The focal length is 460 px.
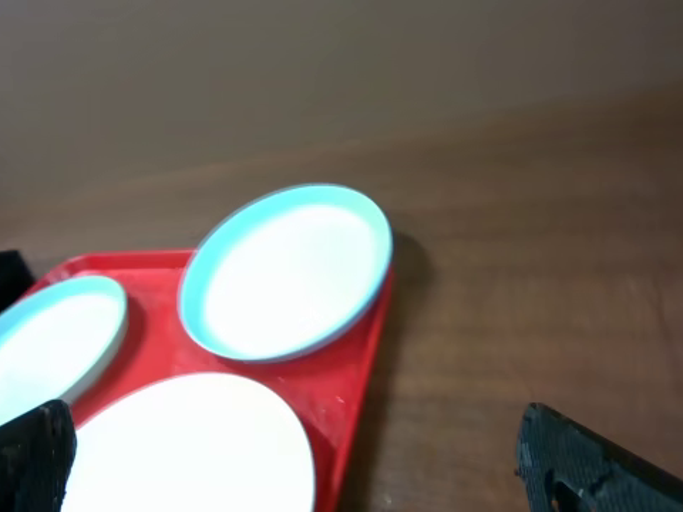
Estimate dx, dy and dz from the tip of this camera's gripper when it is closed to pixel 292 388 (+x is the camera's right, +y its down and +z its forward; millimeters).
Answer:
(-24, 55, 216)

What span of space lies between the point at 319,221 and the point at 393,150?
0.174 m

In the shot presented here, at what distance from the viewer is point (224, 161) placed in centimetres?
65.2

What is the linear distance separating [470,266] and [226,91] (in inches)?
15.65

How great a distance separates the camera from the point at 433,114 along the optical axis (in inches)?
22.21

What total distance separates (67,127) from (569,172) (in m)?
0.671

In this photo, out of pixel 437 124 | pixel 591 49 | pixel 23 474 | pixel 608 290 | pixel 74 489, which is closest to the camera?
pixel 23 474

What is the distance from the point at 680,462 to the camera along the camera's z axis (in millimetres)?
230

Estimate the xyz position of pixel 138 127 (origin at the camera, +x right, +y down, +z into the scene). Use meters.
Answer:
(-0.293, -0.187, 0.640)

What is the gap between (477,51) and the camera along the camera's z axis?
0.512 m

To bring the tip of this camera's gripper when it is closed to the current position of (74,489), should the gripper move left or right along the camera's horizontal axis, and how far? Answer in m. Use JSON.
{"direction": "left", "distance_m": 0.157}

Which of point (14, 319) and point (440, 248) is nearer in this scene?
point (440, 248)

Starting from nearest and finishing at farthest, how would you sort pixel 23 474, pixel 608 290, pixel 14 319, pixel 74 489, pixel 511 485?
1. pixel 23 474
2. pixel 511 485
3. pixel 74 489
4. pixel 608 290
5. pixel 14 319

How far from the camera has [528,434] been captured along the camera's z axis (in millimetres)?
95

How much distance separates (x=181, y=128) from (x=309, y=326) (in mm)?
419

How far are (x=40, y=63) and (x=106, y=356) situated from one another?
480 millimetres

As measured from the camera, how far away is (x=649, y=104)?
480 mm

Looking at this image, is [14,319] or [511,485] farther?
[14,319]

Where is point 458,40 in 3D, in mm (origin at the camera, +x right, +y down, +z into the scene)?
(125, -232, 507)

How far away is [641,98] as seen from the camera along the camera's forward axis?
493 mm

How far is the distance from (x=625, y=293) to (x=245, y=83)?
468 millimetres

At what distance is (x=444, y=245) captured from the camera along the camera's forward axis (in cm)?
39.2

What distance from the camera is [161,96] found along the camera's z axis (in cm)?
60.2

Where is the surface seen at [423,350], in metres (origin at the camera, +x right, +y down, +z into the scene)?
(0.053, 0.063, 0.313)

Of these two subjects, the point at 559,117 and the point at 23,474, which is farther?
the point at 559,117

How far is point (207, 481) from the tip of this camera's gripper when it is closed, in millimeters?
214

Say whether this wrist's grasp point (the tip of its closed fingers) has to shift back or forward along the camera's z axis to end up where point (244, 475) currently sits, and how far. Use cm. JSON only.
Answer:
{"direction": "forward", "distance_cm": 17.2}
